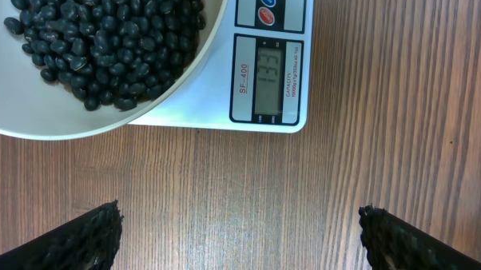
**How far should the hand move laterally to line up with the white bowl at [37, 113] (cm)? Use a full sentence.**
The side-to-side move that centers the gripper on the white bowl is 11.7 cm to the left.

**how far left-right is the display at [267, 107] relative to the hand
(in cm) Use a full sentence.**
The arm's lateral step to align the jaws with the display is 1.6 cm to the right.

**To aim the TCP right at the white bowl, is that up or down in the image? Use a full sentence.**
Pointing the TCP at the white bowl means moving it in the image up.

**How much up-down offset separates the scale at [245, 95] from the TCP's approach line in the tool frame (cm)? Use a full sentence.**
Looking through the wrist camera, the vertical separation between the gripper's forward line and the scale is 0.6 cm up.

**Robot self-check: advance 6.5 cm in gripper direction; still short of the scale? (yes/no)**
Yes.

